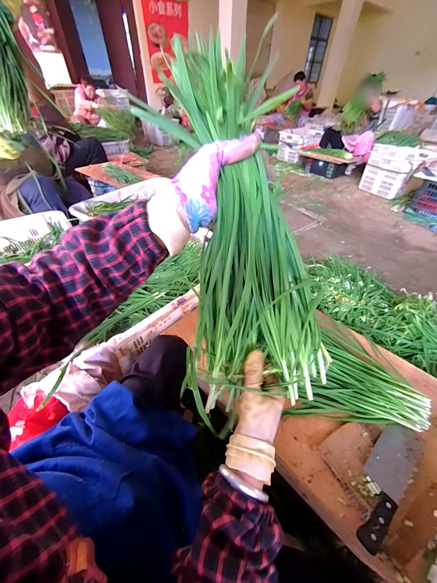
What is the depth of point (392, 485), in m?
0.425
